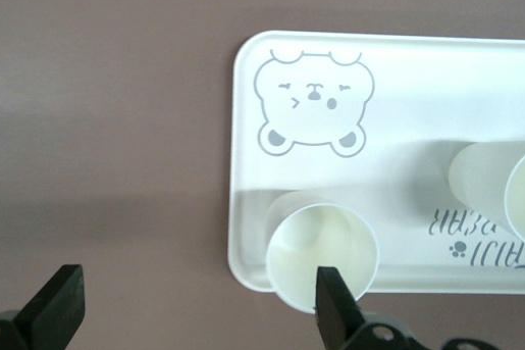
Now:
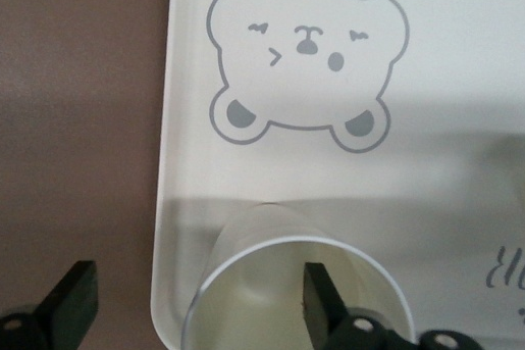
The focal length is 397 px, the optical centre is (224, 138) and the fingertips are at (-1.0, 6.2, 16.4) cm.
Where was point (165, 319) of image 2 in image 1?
[237, 264]
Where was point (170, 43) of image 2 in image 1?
[235, 98]
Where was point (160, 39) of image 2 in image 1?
[226, 95]
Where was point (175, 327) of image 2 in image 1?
[242, 268]
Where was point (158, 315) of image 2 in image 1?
[233, 262]
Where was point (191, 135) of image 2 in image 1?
[247, 152]
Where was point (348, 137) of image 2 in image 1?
[341, 148]
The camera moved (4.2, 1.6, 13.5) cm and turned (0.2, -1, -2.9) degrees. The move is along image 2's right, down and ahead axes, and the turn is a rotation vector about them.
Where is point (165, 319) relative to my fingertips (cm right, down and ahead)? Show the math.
Match in image 1: (237, 264)
Lens distortion: small
With the camera's turn undone = (237, 264) rotated by (-0.2, 1, 2.9) degrees = (238, 266)
Disparity in x = 238 - 165 = 73 px
Pixels from centre = 238 - 224 = 14 px
Depth = (focal length * move right - pixels from centre * move ahead) / disparity = (397 * 4.2 - 14 * 13.5) / 73 = (1667.4 - 189) / 73 = 1478.4 / 73 = 20.3 cm
Right of the camera = (x - centre x) * depth / focal length = (165 - 224) * 20.3 / 397 = -3.0 cm
Down from the camera = (y - centre y) * depth / focal length = (319 - 138) * 20.3 / 397 = 9.3 cm
From the fingertips = (right, down, depth) - fingertips = (-3.0, 9.3, 20.3) - (-1.0, 6.2, 16.4) = (-2.0, 3.1, 3.9) cm
Between the fingers? no
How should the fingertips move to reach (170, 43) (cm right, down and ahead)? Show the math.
Match in image 1: (235, 98)
Lens distortion: small
With the camera's turn undone = (235, 98) rotated by (-0.2, 1, 2.9) degrees = (244, 100)
Disparity in x = 244 - 170 = 74 px
Pixels from centre = 244 - 224 = 20 px
Depth = (focal length * move right - pixels from centre * move ahead) / disparity = (397 * 4.2 - 20 * 13.5) / 74 = (1667.4 - 270) / 74 = 1397.4 / 74 = 18.9 cm
Right of the camera = (x - centre x) * depth / focal length = (170 - 224) * 18.9 / 397 = -2.6 cm
Down from the camera = (y - centre y) * depth / focal length = (43 - 138) * 18.9 / 397 = -4.5 cm
From the fingertips = (right, down, depth) - fingertips = (-2.6, -4.5, 18.9) - (-1.0, 6.2, 16.4) = (-1.6, -10.7, 2.5) cm
Between the fingers? no
